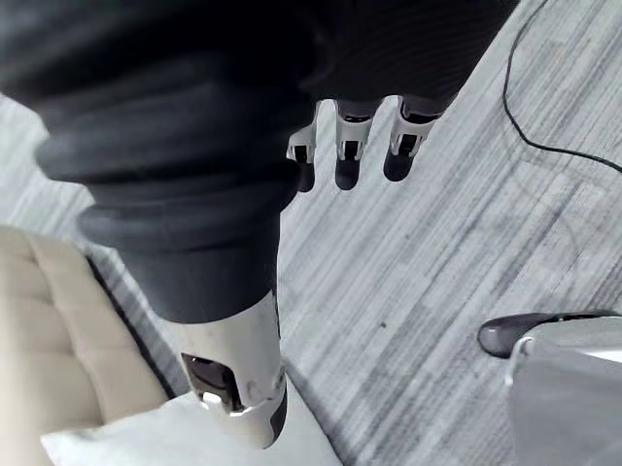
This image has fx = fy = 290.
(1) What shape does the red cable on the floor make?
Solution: The cable is black, and it curves.
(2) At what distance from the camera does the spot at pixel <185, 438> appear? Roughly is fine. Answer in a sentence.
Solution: The spot at pixel <185, 438> sits 17 inches from the camera.
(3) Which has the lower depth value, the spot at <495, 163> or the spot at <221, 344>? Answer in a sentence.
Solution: For the spot at <495, 163> versus the spot at <221, 344>, closer to the camera is the spot at <221, 344>.
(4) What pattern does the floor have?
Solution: Grey and white wood-like streaks
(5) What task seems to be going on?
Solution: No clear task is visible; the robot hand is open above the floor and isn't visibly holding anything.
